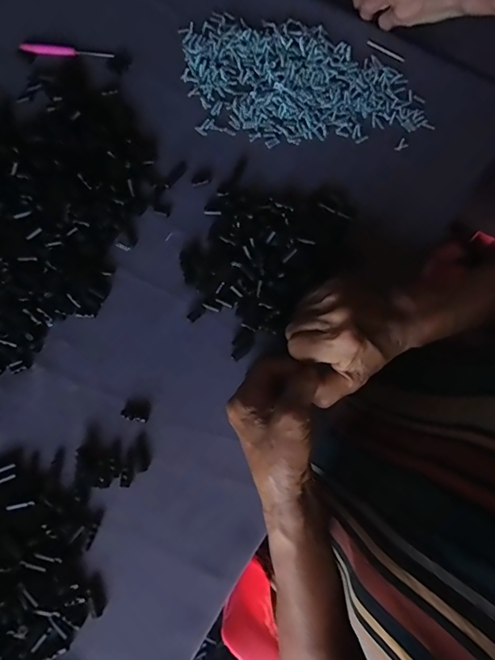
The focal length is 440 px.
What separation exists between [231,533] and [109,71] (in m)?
0.493

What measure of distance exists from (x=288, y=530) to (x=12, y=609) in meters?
0.247

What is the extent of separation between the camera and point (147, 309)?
0.425 m

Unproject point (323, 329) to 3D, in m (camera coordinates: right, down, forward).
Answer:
(0.058, 0.000, 0.337)

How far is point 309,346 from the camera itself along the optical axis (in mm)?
340

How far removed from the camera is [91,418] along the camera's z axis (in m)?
0.408

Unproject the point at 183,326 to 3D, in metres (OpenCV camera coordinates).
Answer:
(-0.061, -0.003, 0.420)

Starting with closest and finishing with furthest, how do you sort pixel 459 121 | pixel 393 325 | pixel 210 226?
pixel 393 325
pixel 210 226
pixel 459 121

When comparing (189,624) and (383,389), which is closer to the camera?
(189,624)

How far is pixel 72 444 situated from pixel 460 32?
1.866ft

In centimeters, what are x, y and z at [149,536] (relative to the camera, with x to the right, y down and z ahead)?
(-8.8, 18.4, 39.0)

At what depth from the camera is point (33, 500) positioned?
1.264 feet

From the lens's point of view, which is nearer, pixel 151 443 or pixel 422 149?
pixel 151 443

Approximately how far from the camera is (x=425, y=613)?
0.222m

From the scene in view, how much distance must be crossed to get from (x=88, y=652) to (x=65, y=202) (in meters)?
0.398

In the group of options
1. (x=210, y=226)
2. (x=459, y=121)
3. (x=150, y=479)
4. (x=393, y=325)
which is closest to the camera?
(x=393, y=325)

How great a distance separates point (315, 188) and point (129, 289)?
21.2cm

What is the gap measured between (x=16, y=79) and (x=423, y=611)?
60.0 centimetres

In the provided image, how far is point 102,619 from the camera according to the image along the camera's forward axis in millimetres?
375

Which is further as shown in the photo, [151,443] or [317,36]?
[317,36]

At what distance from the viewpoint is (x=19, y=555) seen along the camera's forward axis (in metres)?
0.371

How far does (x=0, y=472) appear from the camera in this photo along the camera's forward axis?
394 millimetres

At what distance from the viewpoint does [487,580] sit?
0.207 metres
